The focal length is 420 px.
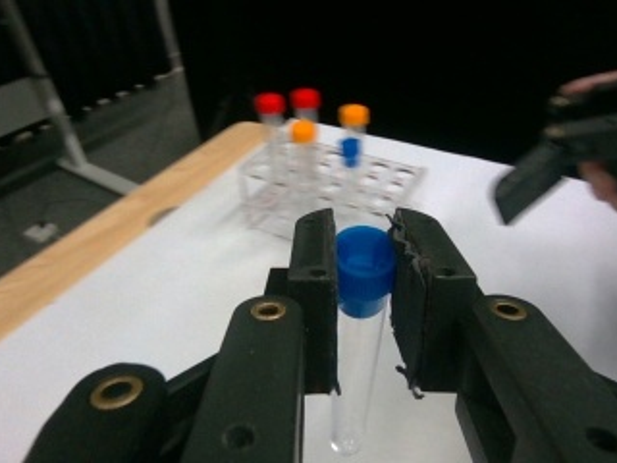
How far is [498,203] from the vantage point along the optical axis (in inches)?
8.01

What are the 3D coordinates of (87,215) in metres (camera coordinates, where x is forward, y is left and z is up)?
(1.497, 0.780, 0.058)

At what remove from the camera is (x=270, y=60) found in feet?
3.98

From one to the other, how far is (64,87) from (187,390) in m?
2.38

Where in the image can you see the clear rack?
[330,182]

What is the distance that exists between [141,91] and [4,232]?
1.23m

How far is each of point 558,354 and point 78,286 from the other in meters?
0.40

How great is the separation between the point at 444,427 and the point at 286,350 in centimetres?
24.9

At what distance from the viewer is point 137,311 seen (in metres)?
0.35

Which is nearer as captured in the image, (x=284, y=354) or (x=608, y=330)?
(x=284, y=354)

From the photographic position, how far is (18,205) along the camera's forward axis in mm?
1559

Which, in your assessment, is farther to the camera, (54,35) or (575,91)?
(54,35)

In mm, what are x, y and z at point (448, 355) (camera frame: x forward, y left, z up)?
(78, -26, -24)

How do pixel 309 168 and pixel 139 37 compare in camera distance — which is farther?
pixel 139 37

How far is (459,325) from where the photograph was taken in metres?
0.07

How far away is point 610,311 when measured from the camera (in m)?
0.33

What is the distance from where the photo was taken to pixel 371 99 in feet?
3.32

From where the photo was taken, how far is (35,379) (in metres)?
0.31
